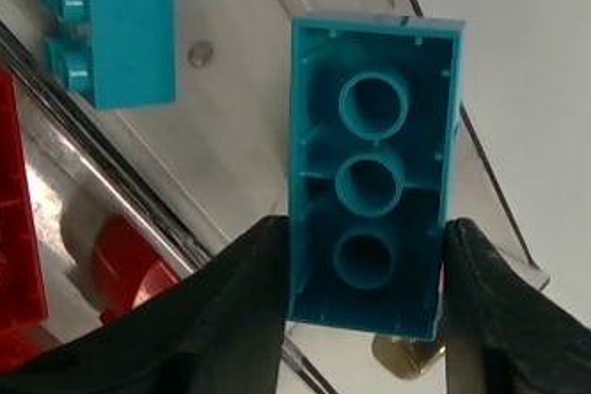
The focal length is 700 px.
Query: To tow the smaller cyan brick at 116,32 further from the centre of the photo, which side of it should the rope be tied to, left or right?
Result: left
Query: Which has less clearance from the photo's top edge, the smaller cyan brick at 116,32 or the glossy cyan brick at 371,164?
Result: the smaller cyan brick
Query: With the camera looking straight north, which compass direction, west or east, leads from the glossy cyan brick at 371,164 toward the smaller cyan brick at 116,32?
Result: west
